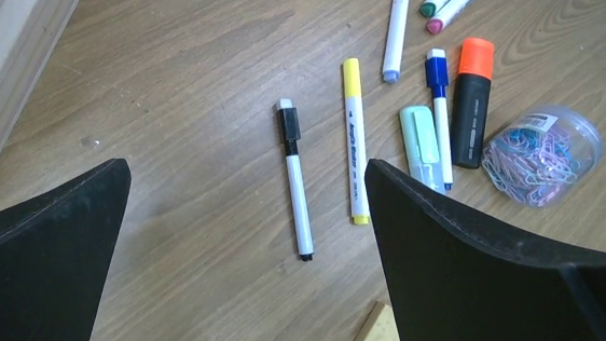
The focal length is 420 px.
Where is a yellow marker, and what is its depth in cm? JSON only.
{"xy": [350, 67], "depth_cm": 32.0}
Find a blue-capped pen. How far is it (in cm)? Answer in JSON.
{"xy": [437, 65], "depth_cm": 33.3}
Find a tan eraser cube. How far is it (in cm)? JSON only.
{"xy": [380, 338], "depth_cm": 27.4}
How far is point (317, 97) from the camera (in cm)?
31.8
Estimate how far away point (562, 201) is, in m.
0.34
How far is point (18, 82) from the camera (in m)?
0.25
